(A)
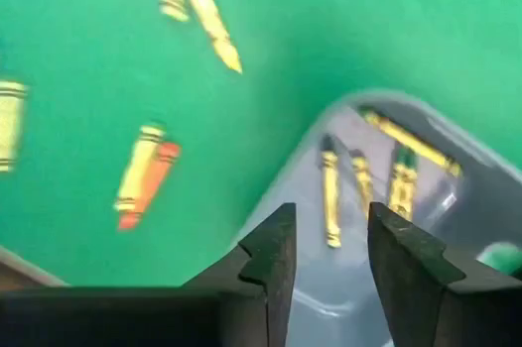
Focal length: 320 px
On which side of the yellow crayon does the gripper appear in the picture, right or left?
Right

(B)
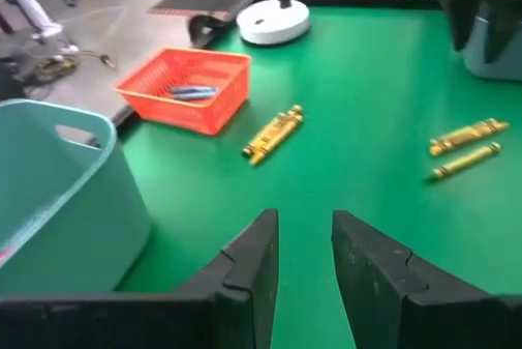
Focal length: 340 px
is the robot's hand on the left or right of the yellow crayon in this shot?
Left

